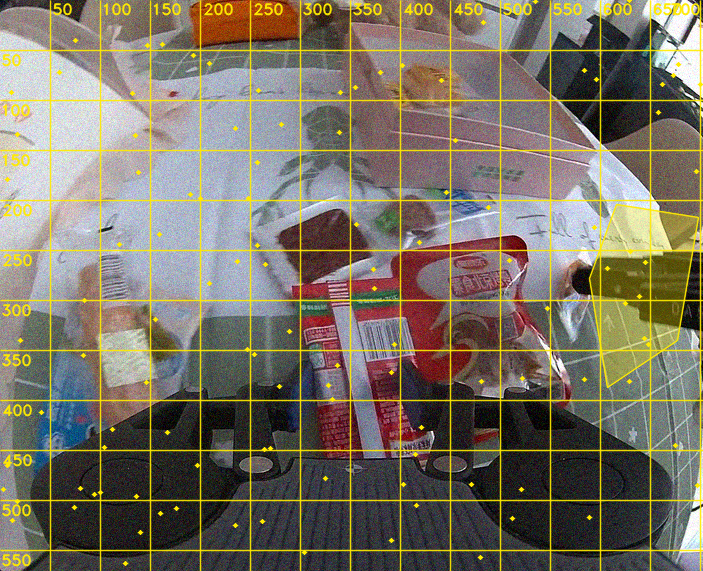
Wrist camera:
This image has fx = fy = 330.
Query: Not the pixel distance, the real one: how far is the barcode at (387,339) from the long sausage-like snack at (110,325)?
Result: 14.0 centimeters
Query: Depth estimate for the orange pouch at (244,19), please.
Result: 30.7 centimeters
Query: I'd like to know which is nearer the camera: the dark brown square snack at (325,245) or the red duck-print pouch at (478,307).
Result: The red duck-print pouch
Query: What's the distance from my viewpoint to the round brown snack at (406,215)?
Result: 21.7 centimeters
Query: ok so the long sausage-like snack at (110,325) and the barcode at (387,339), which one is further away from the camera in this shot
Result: The barcode
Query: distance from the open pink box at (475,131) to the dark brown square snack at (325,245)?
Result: 13.0 centimeters
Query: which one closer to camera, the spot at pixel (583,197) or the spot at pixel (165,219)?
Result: The spot at pixel (165,219)
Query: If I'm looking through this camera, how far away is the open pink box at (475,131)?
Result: 19.7 centimeters
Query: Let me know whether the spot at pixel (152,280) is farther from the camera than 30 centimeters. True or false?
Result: False
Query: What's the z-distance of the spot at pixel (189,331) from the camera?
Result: 16.3 centimeters
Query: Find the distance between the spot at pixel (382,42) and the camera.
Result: 28.5 centimeters
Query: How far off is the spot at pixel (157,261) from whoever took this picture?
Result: 18.8 centimeters
